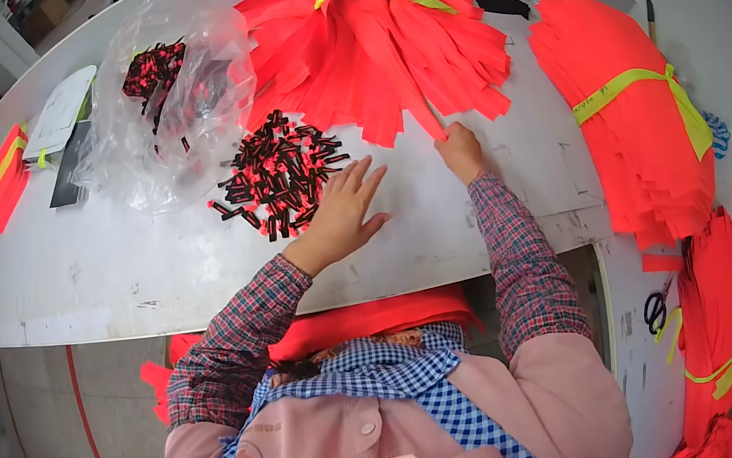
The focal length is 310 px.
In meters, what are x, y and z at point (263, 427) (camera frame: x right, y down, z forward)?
(-0.081, 0.158, 0.200)

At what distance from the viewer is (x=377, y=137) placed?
56.9 centimetres

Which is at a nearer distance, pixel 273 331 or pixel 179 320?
pixel 273 331

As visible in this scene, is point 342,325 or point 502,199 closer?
point 502,199

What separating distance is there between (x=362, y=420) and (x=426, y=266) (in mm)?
335

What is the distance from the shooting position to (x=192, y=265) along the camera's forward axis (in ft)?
1.650

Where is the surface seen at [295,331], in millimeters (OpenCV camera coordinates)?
(-118, 173, 492)

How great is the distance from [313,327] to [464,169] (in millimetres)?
359

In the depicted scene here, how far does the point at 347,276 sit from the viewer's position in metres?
0.509

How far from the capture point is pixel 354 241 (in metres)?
0.398

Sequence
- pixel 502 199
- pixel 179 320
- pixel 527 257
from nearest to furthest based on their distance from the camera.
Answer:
pixel 527 257, pixel 502 199, pixel 179 320

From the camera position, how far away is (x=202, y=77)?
1.817 ft

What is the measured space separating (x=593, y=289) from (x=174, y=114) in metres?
1.013

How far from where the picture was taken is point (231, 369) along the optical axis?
30.5cm

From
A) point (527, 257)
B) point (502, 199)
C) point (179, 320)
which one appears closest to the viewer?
point (527, 257)

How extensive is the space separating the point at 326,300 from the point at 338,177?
0.205 meters

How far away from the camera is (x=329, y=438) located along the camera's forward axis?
0.635 feet

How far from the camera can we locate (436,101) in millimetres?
602

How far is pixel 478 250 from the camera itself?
52.2 cm

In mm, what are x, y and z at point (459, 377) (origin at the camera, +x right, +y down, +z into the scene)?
(79, 120, 225)

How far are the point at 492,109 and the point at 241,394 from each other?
0.691 metres

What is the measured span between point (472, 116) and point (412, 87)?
13.8 cm
